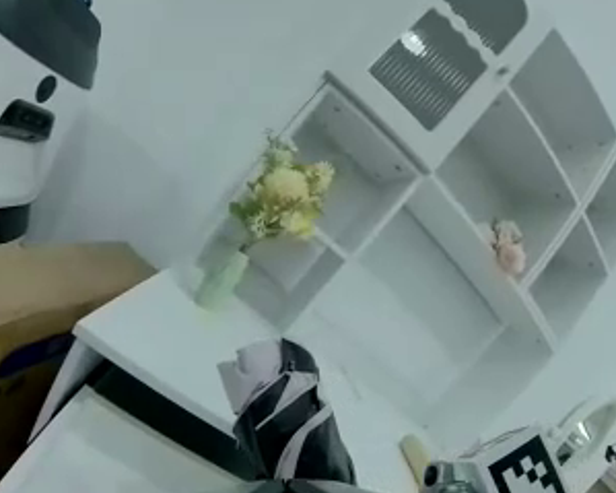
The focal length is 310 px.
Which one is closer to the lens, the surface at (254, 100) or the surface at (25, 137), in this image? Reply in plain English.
The surface at (25, 137) is the nearer one.
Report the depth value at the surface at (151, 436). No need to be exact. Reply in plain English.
35 centimetres.
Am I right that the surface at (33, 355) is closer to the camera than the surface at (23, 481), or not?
Nope
